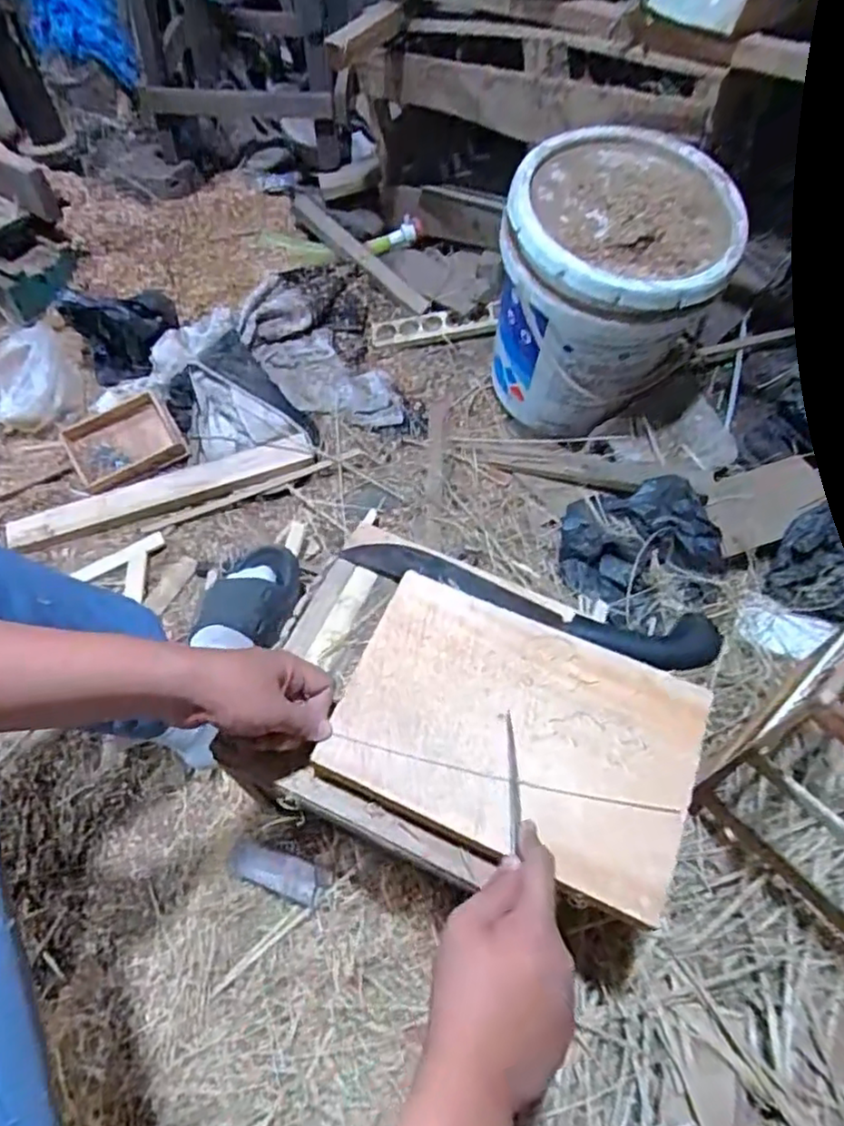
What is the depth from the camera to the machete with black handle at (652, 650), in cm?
61.2
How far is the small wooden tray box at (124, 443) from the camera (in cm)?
99.5
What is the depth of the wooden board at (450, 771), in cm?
52.7
